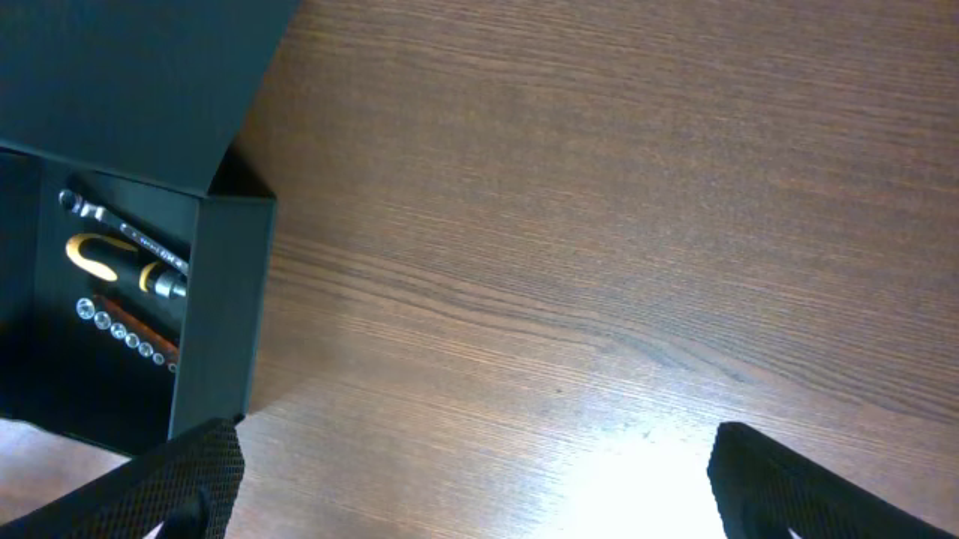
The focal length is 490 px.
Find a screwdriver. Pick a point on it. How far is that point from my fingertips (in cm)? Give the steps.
Where the fingertips would meet: pixel (474, 446), depth ~ 9.5 cm
Screwdriver: pixel (101, 255), depth ~ 35.5 cm
Forward = object depth - fingertip depth = 35.5 - 9.5 = 26.0 cm
Right of the fingertips ~ -27.5 cm
Down from the fingertips ~ -4.4 cm
Straight-line distance = sqrt(forward**2 + right**2 + down**2) = sqrt(26.0**2 + (-27.5)**2 + (-4.4)**2) = 38.1 cm
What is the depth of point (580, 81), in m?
0.324
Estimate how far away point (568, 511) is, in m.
0.369
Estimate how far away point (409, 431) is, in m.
0.376
